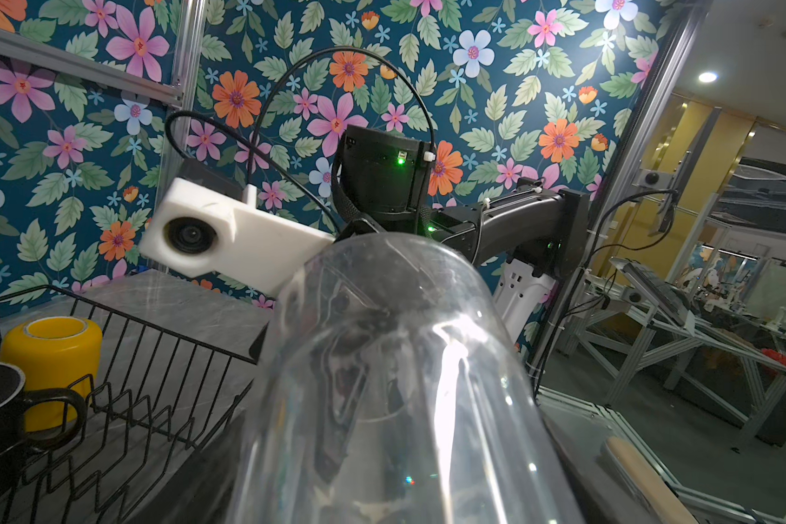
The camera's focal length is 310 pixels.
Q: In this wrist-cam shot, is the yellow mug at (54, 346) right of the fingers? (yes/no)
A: No
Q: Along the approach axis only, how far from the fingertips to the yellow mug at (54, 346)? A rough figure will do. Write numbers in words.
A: Twenty centimetres
